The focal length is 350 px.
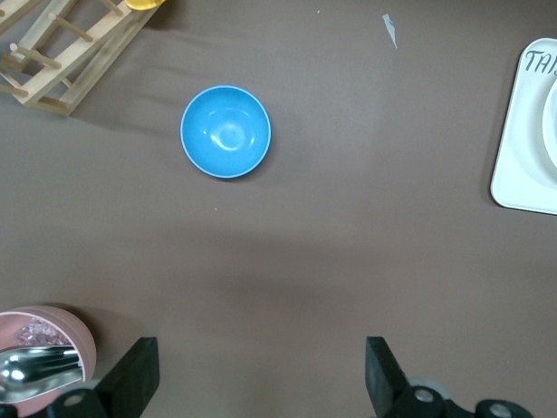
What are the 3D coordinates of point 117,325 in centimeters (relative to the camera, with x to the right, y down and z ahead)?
(-28.4, 20.5, 62.0)

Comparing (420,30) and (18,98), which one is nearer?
(18,98)

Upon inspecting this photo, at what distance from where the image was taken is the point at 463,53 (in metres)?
0.543

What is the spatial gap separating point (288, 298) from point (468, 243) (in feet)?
1.042

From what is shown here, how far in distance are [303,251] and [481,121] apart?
35.6 cm

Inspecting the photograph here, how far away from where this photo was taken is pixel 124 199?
59.1 centimetres

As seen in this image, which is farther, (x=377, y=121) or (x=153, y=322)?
(x=153, y=322)

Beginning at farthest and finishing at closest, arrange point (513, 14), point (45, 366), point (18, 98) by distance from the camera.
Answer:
point (45, 366)
point (513, 14)
point (18, 98)

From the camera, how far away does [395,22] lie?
541 millimetres

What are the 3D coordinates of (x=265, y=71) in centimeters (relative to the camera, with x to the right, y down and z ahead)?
(-2.0, -21.8, 55.7)

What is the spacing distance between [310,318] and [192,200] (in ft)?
0.932

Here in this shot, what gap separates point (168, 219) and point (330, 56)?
1.222 feet

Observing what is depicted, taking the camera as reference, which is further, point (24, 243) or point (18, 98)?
point (24, 243)

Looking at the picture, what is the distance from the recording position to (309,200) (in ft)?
1.904

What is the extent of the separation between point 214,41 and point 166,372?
570mm

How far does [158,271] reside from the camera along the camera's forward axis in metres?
0.605

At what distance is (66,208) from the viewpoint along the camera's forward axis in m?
0.597

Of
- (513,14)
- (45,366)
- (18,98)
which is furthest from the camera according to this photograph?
(45,366)

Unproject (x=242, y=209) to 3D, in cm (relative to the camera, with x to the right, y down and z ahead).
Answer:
(-6.0, 0.2, 58.6)

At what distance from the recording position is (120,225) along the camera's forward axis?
0.597 metres

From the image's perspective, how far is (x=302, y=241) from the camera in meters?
0.589

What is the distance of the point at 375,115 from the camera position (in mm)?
560

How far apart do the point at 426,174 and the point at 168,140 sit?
0.425 metres
